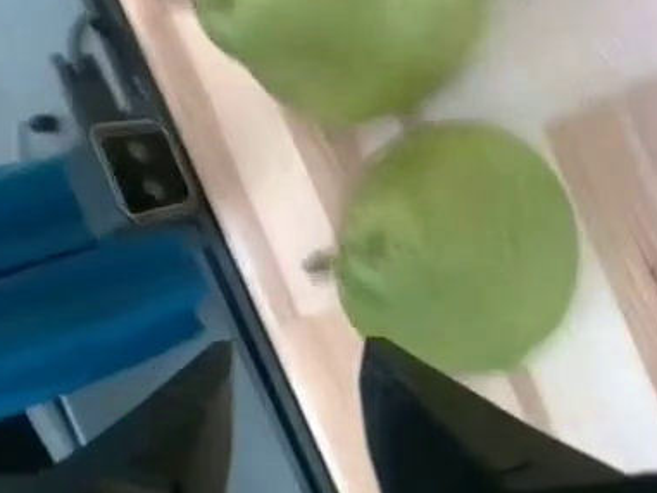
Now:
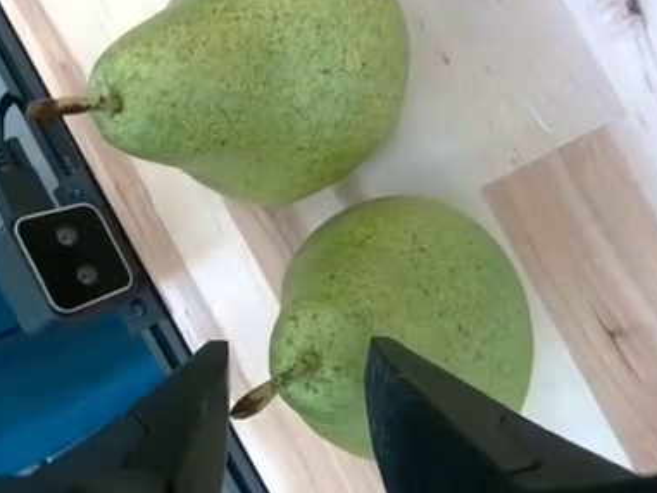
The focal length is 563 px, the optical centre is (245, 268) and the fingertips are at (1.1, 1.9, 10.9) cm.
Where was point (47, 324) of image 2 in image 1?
[115, 229]
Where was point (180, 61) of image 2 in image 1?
out of view
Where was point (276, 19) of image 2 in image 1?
out of view
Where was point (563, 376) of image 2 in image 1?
[601, 303]
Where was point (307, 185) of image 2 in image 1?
[375, 104]
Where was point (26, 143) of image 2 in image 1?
[101, 62]
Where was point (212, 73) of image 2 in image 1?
out of view
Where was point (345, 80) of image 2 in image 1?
out of view
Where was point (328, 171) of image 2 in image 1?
[397, 90]
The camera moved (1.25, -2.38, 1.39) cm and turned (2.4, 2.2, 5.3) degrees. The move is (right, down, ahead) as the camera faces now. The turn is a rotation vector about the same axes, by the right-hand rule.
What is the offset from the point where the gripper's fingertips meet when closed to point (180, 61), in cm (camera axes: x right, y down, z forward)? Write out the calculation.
Same point in image 1: out of view, so can't triangulate
Depth by eye ≈ 12.6 cm
Right of the camera = (x - centre x) × depth / focal length = (180 - 245) × 12.6 / 563 = -1.5 cm
Down from the camera = (y - centre y) × depth / focal length = (61 - 268) × 12.6 / 563 = -4.6 cm
Offset = (right, down, depth) - fingertips = (-1.5, -4.6, 12.6) - (1.1, 1.9, 10.9) = (-2.6, -6.5, 1.7) cm
Between the fingers? no
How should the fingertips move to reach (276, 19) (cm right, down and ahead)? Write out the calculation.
Same point in image 1: out of view, so can't triangulate
Depth by eye ≈ 13.4 cm
Right of the camera = (x - centre x) × depth / focal length = (276 - 245) × 13.4 / 563 = 0.7 cm
Down from the camera = (y - centre y) × depth / focal length = (19 - 268) × 13.4 / 563 = -5.9 cm
Offset = (right, down, depth) - fingertips = (0.7, -5.9, 13.4) - (1.1, 1.9, 10.9) = (-0.4, -7.8, 2.5) cm
Between the fingers? no
